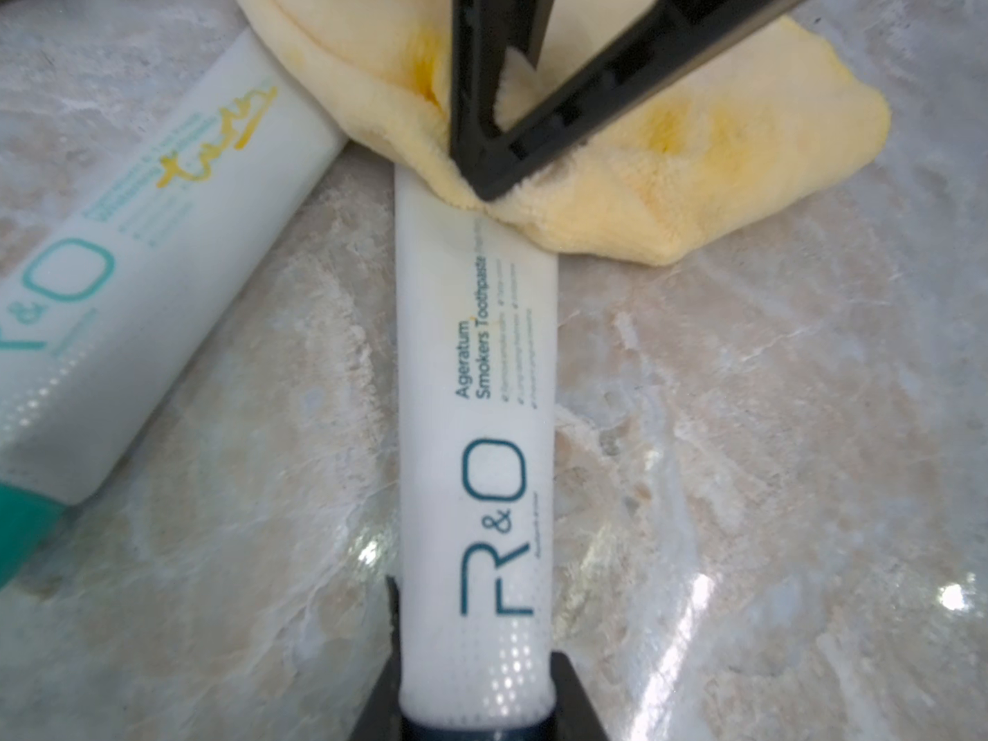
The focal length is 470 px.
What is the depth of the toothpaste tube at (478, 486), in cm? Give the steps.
Actual span ≈ 9.7 cm
Opposite edges: (476, 214), (480, 728)
Apparent span = √((480 - 476)² + (728 - 214)²) = 514 px
Depth = focal length · actual span / apparent span = 470 · 9.7 / 514 = 8.9 cm
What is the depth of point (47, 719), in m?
0.09
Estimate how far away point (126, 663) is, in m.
0.10
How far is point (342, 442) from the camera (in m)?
0.11
